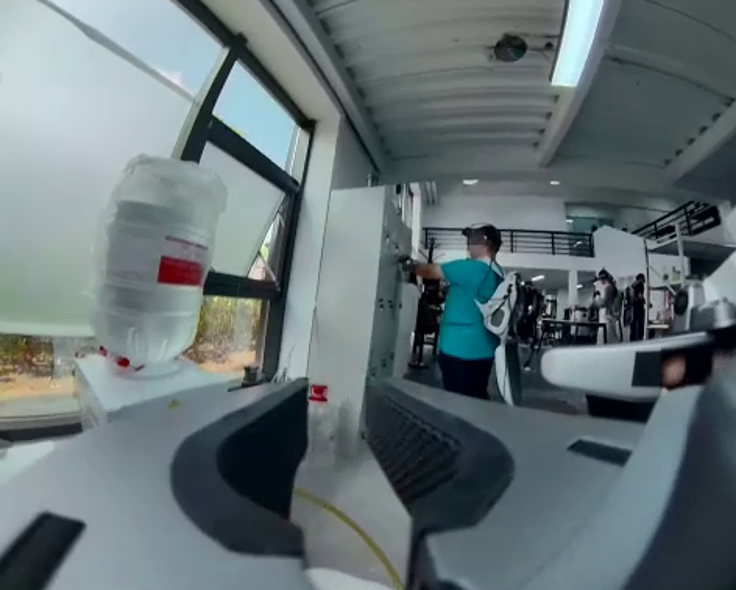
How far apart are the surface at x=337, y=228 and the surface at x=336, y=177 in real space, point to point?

463 mm.

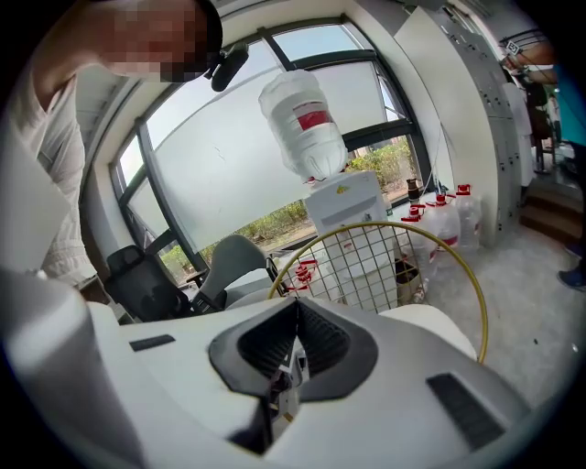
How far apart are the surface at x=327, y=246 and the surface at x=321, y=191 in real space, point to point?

206 mm.

